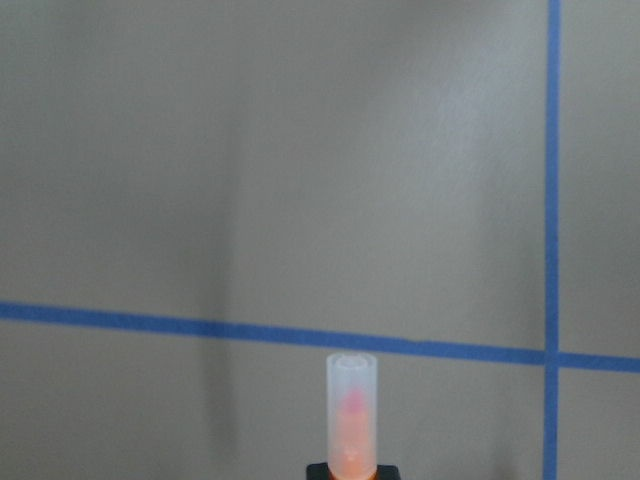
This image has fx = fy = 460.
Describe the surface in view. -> It is a plain grey surface marked with straight blue lines.
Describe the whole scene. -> A plain grey surface fills the view, crossed by two blue lines that meet toward the right side. At the bottom, a translucent, whitish finger-like piece with a pinkish-orange inside sticks up from a dark base. Soft shadows fall on the surface, and no other distinct objects are visible.
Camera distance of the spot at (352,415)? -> 0.139 metres or so.
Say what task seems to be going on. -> The gripper seems to be hovering over or moving across a mostly empty surface, but no specific task is clear.
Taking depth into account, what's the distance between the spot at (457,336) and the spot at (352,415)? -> It's about 0.184 metres.
